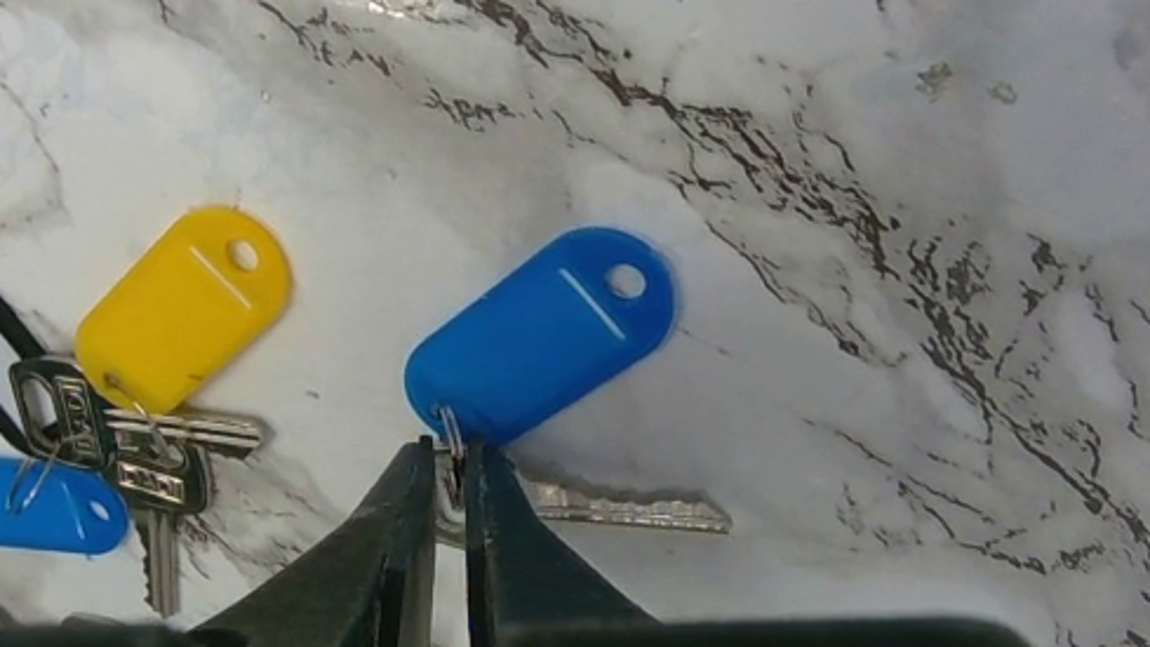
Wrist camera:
Would you be wrong to say the yellow tag at (208, 288) is in neither the centre nor the right of the picture? No.
If a pan meant to centre the yellow tag at (208, 288) went the right way but far too far, which edge of the view would the yellow tag at (208, 288) drift toward, left or right? Right.
